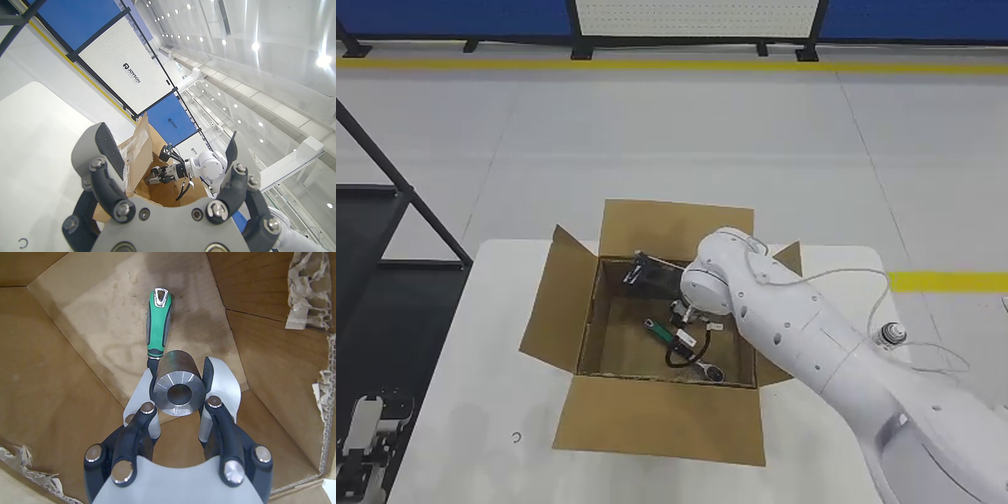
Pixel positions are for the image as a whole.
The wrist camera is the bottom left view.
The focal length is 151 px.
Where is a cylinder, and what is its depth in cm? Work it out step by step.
Position in the image: (177, 392)
Edges: (155, 383), (203, 383)
Size in the image = 203 − 155 = 48 px
True size ≈ 3.1 cm
Distance = focal length × true size / size in the image = 151 × 3.1 / 48 = 9.8 cm
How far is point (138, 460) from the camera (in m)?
0.062
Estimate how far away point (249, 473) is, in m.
0.063
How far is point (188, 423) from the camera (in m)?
0.264
